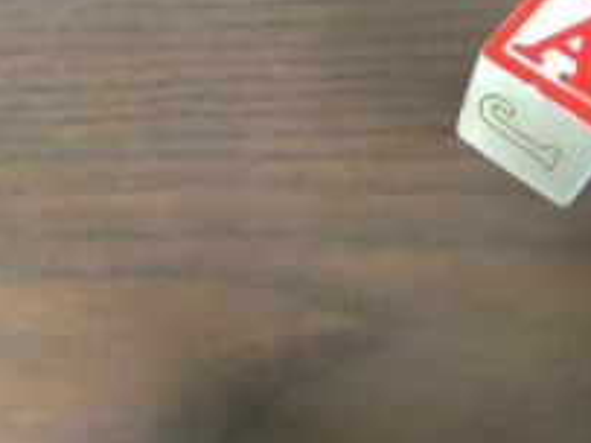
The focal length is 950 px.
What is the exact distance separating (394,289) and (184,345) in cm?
4.4

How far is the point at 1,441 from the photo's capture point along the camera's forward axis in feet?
0.589

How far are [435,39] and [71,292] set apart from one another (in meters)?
0.102

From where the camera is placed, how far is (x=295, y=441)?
7.11 inches

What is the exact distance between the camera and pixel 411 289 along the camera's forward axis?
0.195 m

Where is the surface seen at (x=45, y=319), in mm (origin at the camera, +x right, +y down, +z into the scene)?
(-51, 20, 191)

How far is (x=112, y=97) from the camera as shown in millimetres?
215

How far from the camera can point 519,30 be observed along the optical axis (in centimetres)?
18.4

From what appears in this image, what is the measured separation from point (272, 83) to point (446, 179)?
4.6 centimetres

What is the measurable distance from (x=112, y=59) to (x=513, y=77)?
0.304 feet

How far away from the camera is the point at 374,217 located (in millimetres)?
202

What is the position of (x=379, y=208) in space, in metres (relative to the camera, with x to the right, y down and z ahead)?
(0.018, -0.003, 0.203)

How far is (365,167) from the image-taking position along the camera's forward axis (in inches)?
8.16

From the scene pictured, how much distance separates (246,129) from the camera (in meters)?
0.211

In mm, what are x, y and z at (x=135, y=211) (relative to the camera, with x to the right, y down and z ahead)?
(-34, -2, 202)

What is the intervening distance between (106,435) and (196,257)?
0.041 m

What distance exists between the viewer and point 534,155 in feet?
0.647

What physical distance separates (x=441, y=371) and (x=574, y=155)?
5.0cm
